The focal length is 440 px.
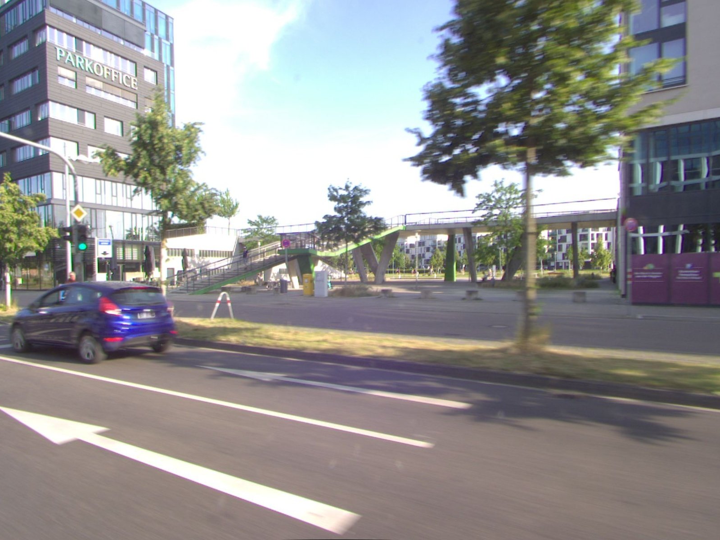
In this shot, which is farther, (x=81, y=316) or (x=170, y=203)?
(x=170, y=203)

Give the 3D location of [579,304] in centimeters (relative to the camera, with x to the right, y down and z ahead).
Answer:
(941, 145, 1957)

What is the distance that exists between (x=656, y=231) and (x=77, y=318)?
19.9 m

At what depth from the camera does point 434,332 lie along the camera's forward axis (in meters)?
13.1

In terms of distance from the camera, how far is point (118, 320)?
291 inches

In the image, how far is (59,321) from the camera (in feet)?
26.7

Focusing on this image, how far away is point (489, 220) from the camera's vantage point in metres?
39.4

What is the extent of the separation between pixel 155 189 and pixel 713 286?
20.0m

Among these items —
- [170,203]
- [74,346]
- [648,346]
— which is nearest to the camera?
[74,346]

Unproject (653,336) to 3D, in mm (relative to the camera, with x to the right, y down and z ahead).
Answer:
(7567, 1673, 11855)

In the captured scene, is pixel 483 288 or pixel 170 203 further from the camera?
pixel 483 288

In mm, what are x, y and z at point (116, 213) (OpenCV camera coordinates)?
(-26417, -5874, 46545)

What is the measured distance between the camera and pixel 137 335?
24.4 feet

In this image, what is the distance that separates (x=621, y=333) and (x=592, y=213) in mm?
31964

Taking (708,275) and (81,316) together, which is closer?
(81,316)

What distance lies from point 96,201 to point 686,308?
4991 centimetres

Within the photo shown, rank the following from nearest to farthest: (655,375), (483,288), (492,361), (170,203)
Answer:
(655,375) < (492,361) < (170,203) < (483,288)

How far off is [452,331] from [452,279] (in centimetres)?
4338

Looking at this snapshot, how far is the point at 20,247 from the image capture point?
1654 centimetres

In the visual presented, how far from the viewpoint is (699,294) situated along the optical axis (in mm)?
17496

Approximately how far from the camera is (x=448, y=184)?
9342mm

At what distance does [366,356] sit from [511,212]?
35.1 meters

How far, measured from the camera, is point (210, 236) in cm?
5685
